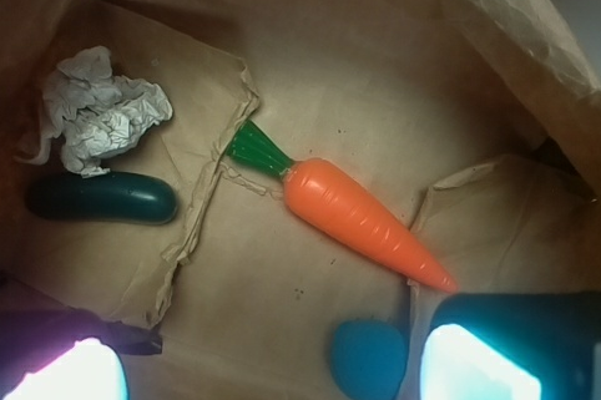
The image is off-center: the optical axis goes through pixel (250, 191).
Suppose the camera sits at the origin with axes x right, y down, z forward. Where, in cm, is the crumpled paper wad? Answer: [-6.5, -3.3, 18.0]
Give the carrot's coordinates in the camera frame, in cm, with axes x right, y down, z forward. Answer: [4.5, 1.1, 18.2]
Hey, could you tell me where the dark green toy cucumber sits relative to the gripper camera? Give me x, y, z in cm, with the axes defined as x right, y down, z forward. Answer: [-6.6, 0.4, 18.4]
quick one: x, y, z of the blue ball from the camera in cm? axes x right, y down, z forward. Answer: [5.3, 7.7, 18.2]
